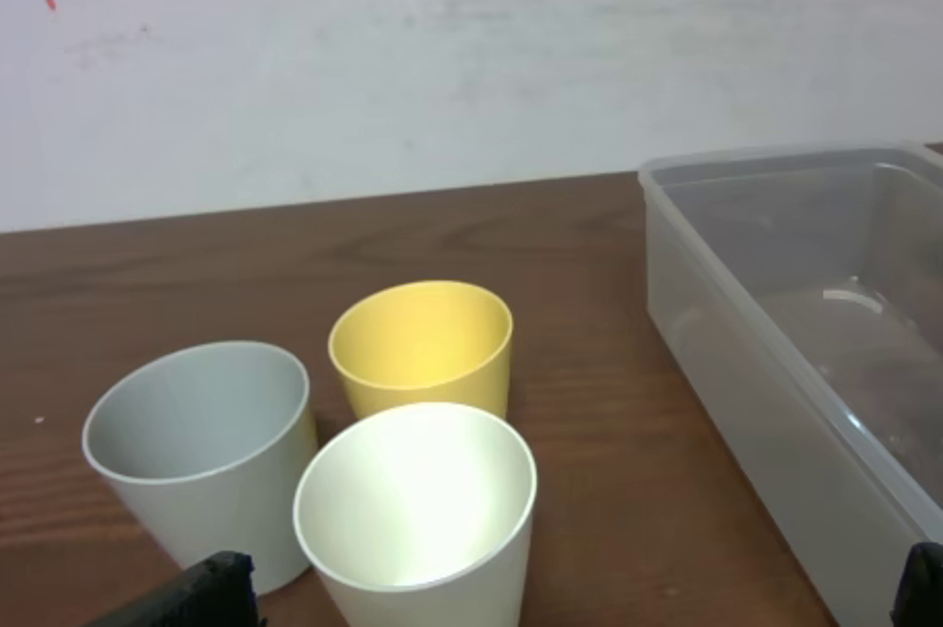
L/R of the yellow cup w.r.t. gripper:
Left.
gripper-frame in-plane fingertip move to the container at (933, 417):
Right 197 mm, down 118 mm.
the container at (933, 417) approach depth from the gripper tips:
232 mm.
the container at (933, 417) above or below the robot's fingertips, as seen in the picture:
Above.
